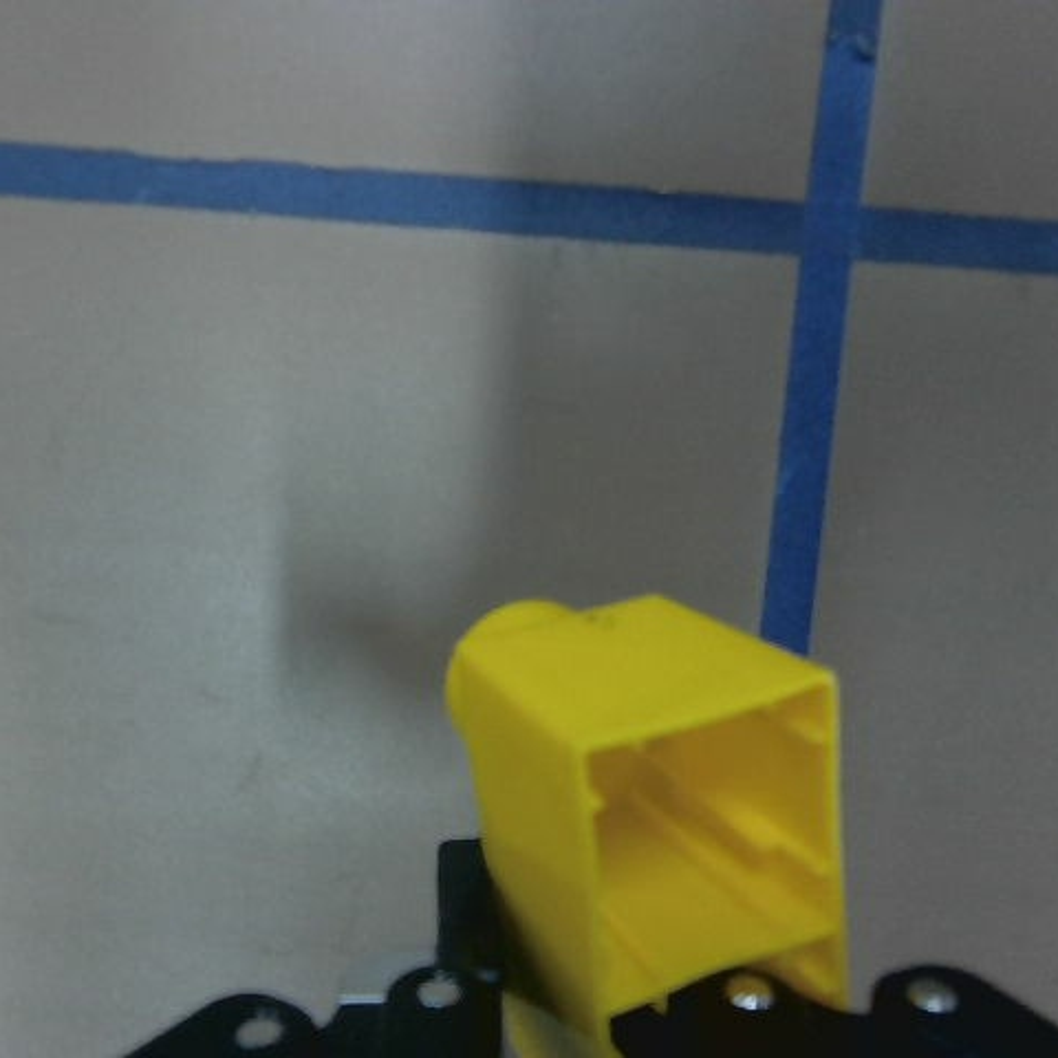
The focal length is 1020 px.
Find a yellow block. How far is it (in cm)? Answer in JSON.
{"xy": [611, 721], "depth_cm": 10.7}
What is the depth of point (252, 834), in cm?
21.0
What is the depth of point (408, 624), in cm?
20.5
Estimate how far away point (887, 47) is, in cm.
19.3
